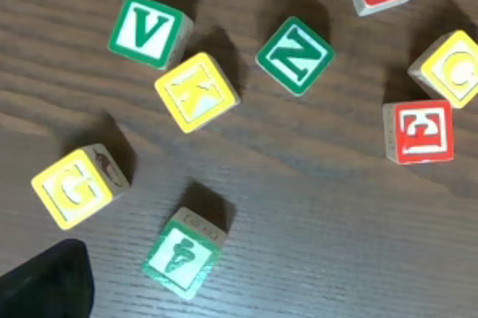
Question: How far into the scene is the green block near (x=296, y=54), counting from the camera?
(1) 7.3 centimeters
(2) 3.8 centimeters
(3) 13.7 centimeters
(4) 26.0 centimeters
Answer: 4

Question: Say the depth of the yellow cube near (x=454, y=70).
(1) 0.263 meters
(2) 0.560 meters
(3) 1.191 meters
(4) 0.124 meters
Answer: 1

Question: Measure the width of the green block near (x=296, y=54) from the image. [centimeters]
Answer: 2.9 centimeters

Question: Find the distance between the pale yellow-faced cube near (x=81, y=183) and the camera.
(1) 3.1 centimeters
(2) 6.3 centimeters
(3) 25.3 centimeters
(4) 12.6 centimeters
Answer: 3

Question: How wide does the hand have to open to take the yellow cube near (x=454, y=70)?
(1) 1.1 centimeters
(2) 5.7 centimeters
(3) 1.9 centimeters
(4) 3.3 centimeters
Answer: 4

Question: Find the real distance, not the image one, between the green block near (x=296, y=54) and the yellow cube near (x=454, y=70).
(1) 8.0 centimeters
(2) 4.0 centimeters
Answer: 1

